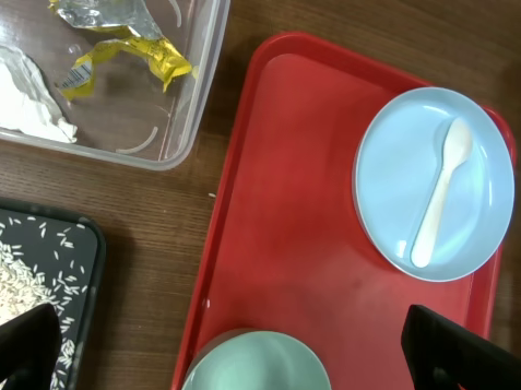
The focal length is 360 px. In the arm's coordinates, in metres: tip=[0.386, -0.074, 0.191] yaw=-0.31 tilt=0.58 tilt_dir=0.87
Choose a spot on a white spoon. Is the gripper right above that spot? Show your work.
White spoon: at (458, 140)
Going straight down, the gripper lands at: (171, 255)
Gap right in the image ≈ 0.282 m
Gap up in the image ≈ 0.113 m
Image right, in the arm's axes = (cos(yaw), sin(yaw)) = (cos(-0.31), sin(-0.31)) = (0.952, -0.305)
Image up, in the arm's axes = (-sin(yaw), cos(yaw)) = (0.305, 0.952)
Move = gap right × image right + gap up × image up = 0.282 × (0.952, -0.305) + 0.113 × (0.305, 0.952) = (0.303, 0.022) m
New position = tip + move = (0.386, -0.074) + (0.303, 0.022) = (0.689, -0.052) m
Distance to move = √(0.303² + 0.022²) = 0.304 m
Lined up (within 0.02 m)? 0.304 ≥ 0.02, so no
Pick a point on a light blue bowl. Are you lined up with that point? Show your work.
Light blue bowl: at (261, 362)
Going straight down, the gripper lands at: (171, 255)
Gap right in the image ≈ 0.075 m
Gap up in the image ≈ -0.088 m
Image right, in the arm's axes = (cos(yaw), sin(yaw)) = (cos(-0.31), sin(-0.31)) = (0.952, -0.305)
Image up, in the arm's axes = (-sin(yaw), cos(yaw)) = (0.305, 0.952)
Move = gap right × image right + gap up × image up = 0.075 × (0.952, -0.305) + (-0.088) × (0.305, 0.952) = (0.045, -0.107) m
New position = tip + move = (0.386, -0.074) + (0.045, -0.107) = (0.431, -0.181) m
Distance to move = √(0.045² + (-0.107)²) = 0.116 m
Lined up (within 0.02 m)? 0.116 ≥ 0.02, so no
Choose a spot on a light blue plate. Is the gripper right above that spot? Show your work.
Light blue plate: at (400, 153)
Going straight down, the gripper lands at: (171, 255)
Gap right in the image ≈ 0.218 m
Gap up in the image ≈ 0.097 m
Image right, in the arm's axes = (cos(yaw), sin(yaw)) = (cos(-0.31), sin(-0.31)) = (0.952, -0.305)
Image up, in the arm's axes = (-sin(yaw), cos(yaw)) = (0.305, 0.952)
Move = gap right × image right + gap up × image up = 0.218 × (0.952, -0.305) + 0.097 × (0.305, 0.952) = (0.237, 0.026) m
New position = tip + move = (0.386, -0.074) + (0.237, 0.026) = (0.623, -0.048) m
Distance to move = √(0.237² + 0.026²) = 0.238 m
Lined up (within 0.02 m)? 0.238 ≥ 0.02, so no
